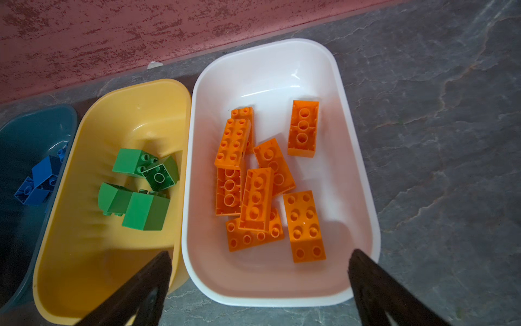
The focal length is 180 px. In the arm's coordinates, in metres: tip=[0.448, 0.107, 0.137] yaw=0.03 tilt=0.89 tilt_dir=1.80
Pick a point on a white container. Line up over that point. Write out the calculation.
White container: at (366, 197)
Where the gripper would land: (281, 250)
Offset right in the picture ≈ 0.076 m
Offset up in the picture ≈ 0.038 m
Picture right, in the arm's axes = (cos(yaw), sin(yaw)) = (cos(0.03), sin(0.03)) = (1.000, 0.030)
Picture up, in the arm's axes = (-sin(yaw), cos(yaw)) = (-0.030, 1.000)
Move = offset right × picture right + offset up × picture up = 0.076 × (1.000, 0.030) + 0.038 × (-0.030, 1.000) = (0.075, 0.040) m
Target = tip + move = (0.448, 0.107) + (0.075, 0.040) = (0.523, 0.147) m
Length of the move = √(0.075² + 0.040²) = 0.085 m
Lined up already (within 0.02 m)? 0.085 ≥ 0.02, so no
